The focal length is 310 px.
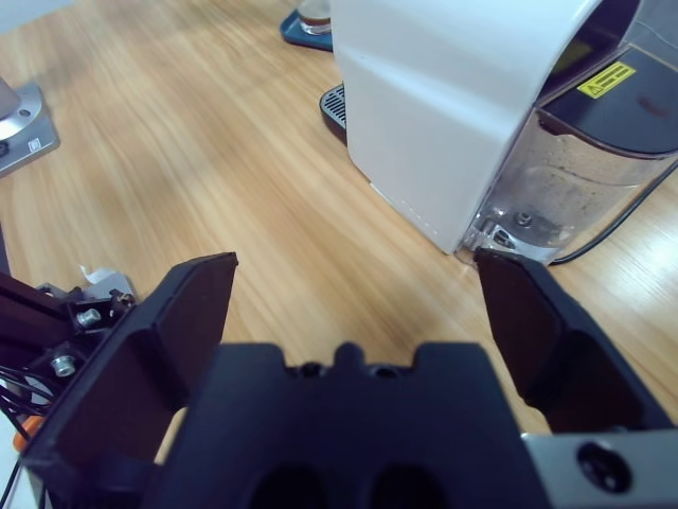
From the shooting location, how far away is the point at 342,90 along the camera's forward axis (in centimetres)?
40.0

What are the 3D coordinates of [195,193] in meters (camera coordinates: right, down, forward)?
(-0.177, -0.088, 0.365)

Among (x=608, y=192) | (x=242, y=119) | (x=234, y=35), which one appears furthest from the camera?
(x=234, y=35)

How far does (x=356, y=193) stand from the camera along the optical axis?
357mm

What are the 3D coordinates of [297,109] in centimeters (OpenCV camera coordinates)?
(-6.9, -21.6, 42.6)

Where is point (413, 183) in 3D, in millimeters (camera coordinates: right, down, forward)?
(61, -80, 293)

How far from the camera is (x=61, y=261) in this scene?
12.95 inches

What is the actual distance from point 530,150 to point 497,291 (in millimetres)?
125

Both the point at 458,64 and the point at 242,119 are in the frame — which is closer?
the point at 458,64

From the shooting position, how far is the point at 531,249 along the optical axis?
0.803 ft

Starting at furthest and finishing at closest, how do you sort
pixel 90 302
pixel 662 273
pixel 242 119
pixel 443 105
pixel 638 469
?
1. pixel 242 119
2. pixel 662 273
3. pixel 90 302
4. pixel 443 105
5. pixel 638 469

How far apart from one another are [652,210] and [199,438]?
46.0 cm

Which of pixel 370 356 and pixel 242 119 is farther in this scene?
pixel 242 119

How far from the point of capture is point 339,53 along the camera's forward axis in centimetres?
27.5

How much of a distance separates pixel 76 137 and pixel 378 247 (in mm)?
437

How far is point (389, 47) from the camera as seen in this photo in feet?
0.736

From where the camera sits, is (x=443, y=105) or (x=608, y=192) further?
(x=443, y=105)

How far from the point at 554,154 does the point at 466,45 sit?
0.080m

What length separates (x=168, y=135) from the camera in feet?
1.349

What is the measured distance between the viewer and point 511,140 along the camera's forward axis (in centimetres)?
18.9

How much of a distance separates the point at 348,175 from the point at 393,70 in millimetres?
146

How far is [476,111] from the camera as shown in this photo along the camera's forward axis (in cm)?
19.5

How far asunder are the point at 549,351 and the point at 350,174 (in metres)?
0.324
